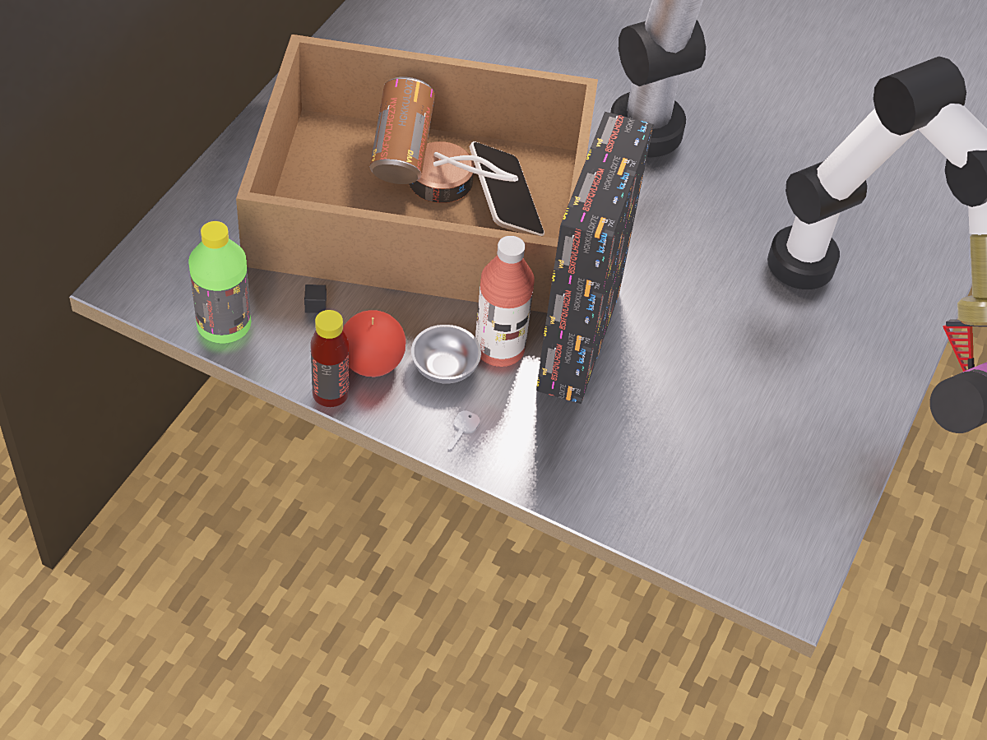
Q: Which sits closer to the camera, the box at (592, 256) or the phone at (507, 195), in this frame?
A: The box.
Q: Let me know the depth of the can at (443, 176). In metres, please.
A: Approx. 2.01 m.
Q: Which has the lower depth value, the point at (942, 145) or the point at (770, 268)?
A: The point at (942, 145).
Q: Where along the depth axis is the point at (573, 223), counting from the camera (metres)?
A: Approx. 1.63 m.
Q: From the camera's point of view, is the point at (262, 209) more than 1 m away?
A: Yes.
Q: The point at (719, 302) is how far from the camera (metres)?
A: Approx. 1.96 m.
